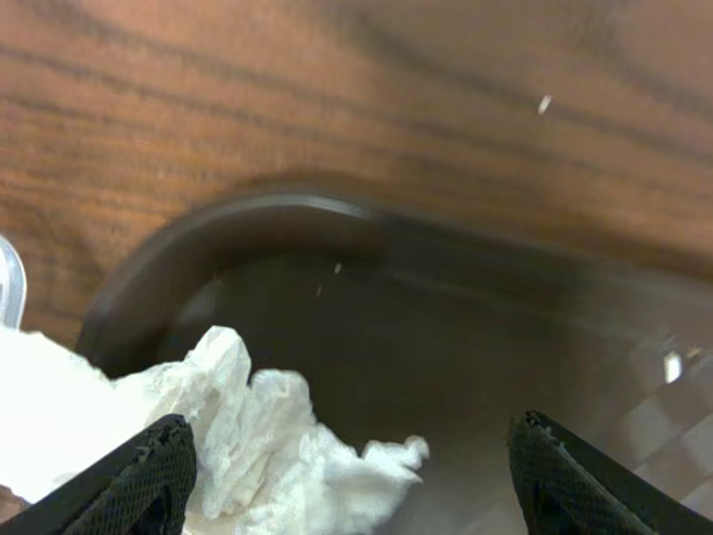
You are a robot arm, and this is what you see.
Measured sideways from the fingers, the position of the white tissue near <23, 415> is 6.7 cm left.
The fingertips would draw level with the white tissue near <23, 415> after a forward move of 0.5 cm.
